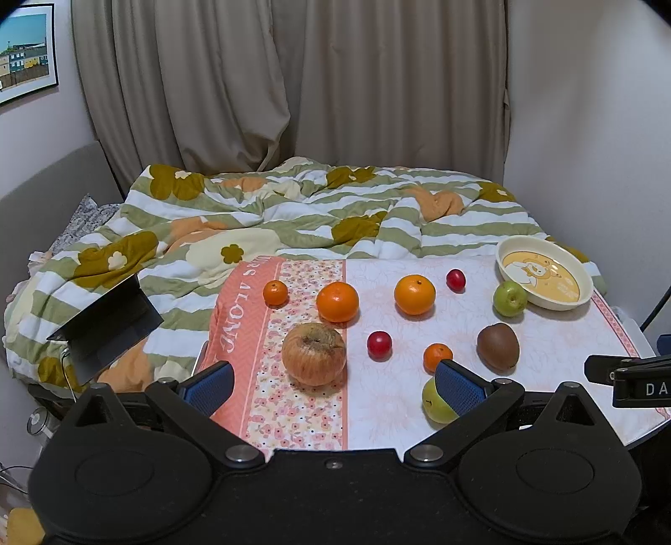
<question>If the arm was aimed at the wrinkled apple but stopped at the dark laptop, on which side of its target did it miss, left or right?</question>
<answer>Left</answer>
<question>Put a dot at the midpoint of the dark laptop and the wrinkled apple: is the wrinkled apple to the dot's right or left?</question>
<answer>Right</answer>
<question>Would it be incorrect to say the wrinkled apple sits farther from the lens than the dark laptop?</question>
<answer>Yes</answer>
